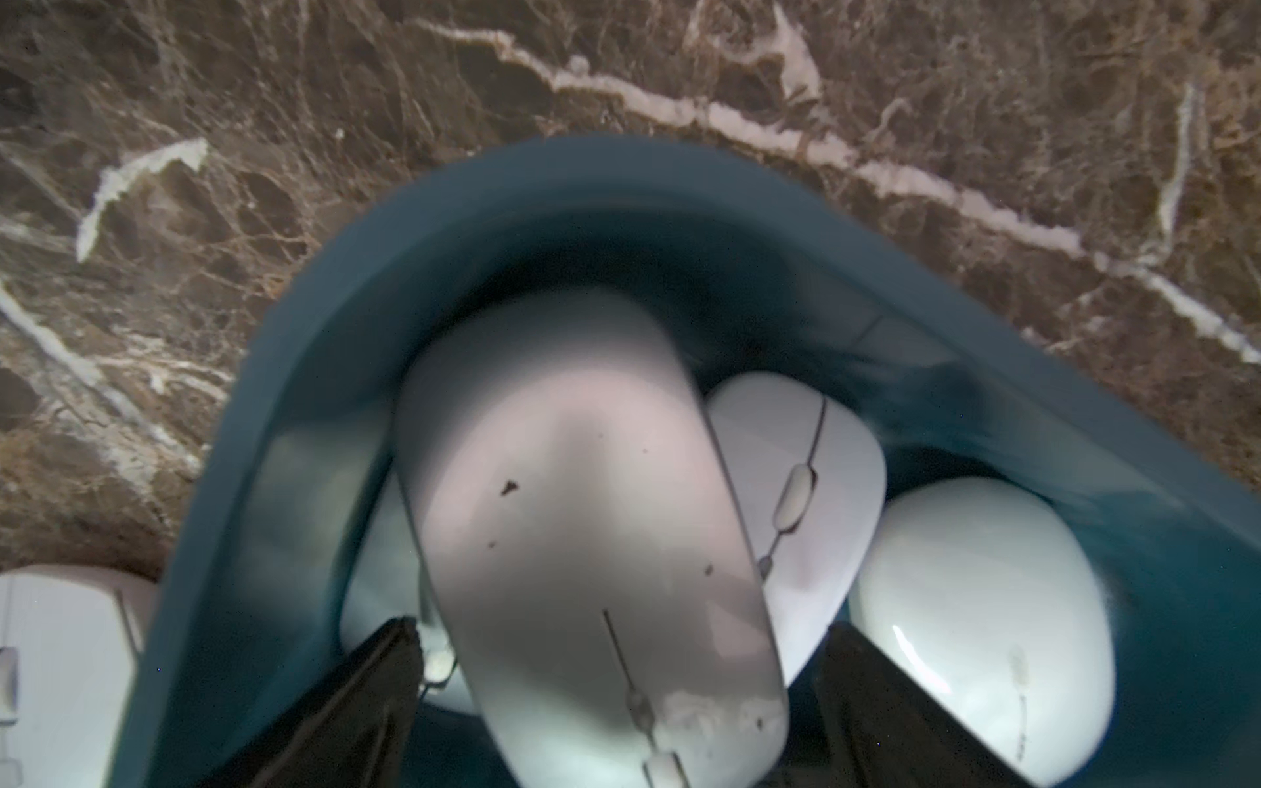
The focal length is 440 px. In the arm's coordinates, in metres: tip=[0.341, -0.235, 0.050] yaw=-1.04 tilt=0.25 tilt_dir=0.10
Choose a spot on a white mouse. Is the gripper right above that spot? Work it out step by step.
White mouse: at (978, 600)
Going straight down, the gripper lands at: (603, 547)
Gap right in the image ~ 0.089 m
Gap up in the image ~ 0.000 m
Image right, in the arm's axes = (cos(yaw), sin(yaw)) = (cos(-1.04), sin(-1.04)) = (0.506, -0.862)
Image up, in the arm's axes = (-sin(yaw), cos(yaw)) = (0.862, 0.506)
Move = gap right * image right + gap up * image up = 0.089 * (0.506, -0.862) + 0.000 * (0.862, 0.506) = (0.045, -0.077) m
New position = tip + move = (0.341, -0.235) + (0.045, -0.077) = (0.386, -0.312) m
Length of the move = sqrt(0.045**2 + (-0.077)**2) = 0.089 m
Lined up (within 0.02 m)? 0.089 >= 0.02, so no
